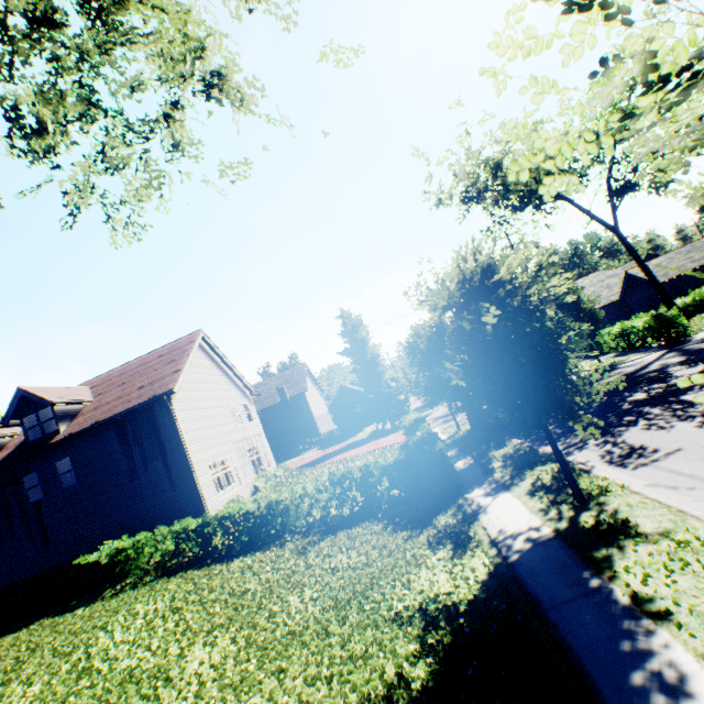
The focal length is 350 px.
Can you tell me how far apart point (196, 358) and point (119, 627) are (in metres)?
15.2

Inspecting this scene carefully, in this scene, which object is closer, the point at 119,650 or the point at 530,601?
the point at 530,601

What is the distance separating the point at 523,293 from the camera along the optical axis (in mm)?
7336

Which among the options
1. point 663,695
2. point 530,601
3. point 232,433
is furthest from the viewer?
point 232,433

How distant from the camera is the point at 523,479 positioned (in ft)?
34.3

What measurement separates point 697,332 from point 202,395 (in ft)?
96.5

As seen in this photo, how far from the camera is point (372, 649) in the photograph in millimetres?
5789

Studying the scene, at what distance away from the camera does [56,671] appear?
26.1 ft

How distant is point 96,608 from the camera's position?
1148 cm

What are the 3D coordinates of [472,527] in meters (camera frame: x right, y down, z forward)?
(3.04, 4.43, 8.89)

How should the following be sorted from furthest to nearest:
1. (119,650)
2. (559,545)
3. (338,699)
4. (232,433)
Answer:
(232,433)
(119,650)
(559,545)
(338,699)

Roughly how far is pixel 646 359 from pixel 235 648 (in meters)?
23.5

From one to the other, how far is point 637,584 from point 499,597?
80.7 inches

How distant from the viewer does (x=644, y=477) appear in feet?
26.2

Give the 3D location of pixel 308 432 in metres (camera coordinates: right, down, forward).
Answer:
(-5.57, 10.37, 45.16)

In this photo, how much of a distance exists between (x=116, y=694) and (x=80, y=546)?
15134mm

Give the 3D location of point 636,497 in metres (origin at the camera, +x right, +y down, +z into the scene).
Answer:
(5.77, 2.96, 7.14)

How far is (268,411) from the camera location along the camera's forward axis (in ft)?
151

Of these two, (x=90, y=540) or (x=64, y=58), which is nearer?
(x=64, y=58)

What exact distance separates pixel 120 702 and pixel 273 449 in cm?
4021

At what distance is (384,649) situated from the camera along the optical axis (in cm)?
564

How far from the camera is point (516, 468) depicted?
1158 cm

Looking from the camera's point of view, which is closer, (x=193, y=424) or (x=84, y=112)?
(x=84, y=112)
